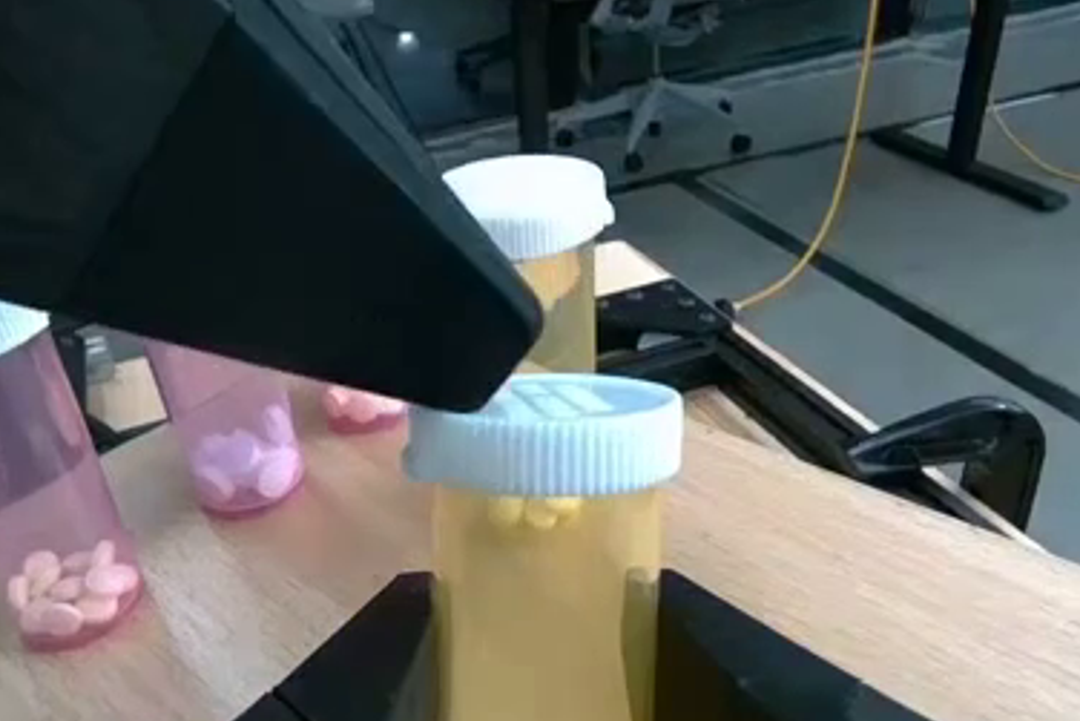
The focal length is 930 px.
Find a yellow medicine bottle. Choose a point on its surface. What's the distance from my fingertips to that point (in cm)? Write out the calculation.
Where the fingertips would meet: pixel (552, 606), depth ≈ 10.9 cm
Yellow medicine bottle: pixel (535, 193), depth ≈ 13.4 cm
Forward = object depth - fingertip depth = 13.4 - 10.9 = 2.5 cm
Right of the fingertips ≈ 0.0 cm
Down from the fingertips ≈ -5.5 cm
Total distance = sqrt(forward^2 + right^2 + down^2) = sqrt(2.5^2 + 0.0^2 + (-5.5)^2) = 6.0 cm
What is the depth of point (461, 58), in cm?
331.5
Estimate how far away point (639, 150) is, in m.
3.136
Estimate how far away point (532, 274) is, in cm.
13.4
